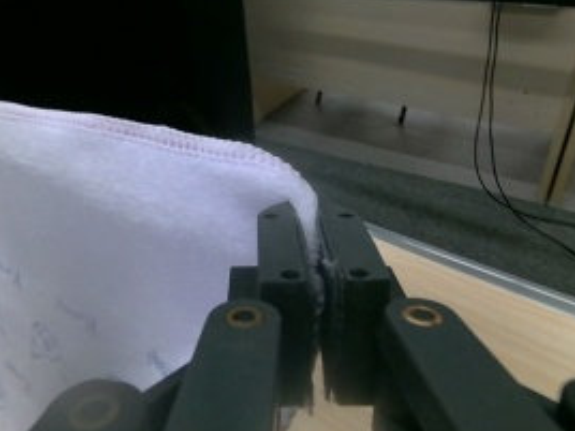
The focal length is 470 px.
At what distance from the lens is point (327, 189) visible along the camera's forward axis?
5.816ft

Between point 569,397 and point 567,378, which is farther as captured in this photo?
point 567,378

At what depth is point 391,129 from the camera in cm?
202.1

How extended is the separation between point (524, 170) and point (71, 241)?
1.791 m

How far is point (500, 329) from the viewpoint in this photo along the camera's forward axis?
0.403m

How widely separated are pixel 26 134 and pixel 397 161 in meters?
1.776

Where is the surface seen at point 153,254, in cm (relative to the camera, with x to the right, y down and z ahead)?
(-4.2, 1.2, 14.3)

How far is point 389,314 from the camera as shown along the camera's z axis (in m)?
0.070

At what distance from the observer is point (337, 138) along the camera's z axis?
2029 millimetres

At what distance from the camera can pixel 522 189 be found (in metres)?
1.620

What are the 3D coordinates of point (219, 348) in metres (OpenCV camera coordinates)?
(-0.009, 0.018, 0.063)

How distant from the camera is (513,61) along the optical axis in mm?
1388

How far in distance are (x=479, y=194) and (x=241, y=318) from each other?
1727mm

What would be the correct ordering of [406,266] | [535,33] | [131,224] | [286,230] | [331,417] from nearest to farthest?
1. [286,230]
2. [131,224]
3. [331,417]
4. [406,266]
5. [535,33]

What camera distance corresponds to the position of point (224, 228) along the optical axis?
0.122m

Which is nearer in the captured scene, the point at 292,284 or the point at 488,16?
the point at 292,284

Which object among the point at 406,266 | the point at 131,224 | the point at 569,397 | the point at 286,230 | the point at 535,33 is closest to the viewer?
the point at 569,397

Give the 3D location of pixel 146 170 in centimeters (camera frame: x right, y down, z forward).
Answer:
(-3.9, -1.3, 12.8)

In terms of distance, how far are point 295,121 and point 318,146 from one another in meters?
0.257

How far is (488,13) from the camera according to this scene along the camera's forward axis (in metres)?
1.354

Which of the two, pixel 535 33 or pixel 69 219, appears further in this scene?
pixel 535 33

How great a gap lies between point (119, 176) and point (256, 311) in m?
0.081
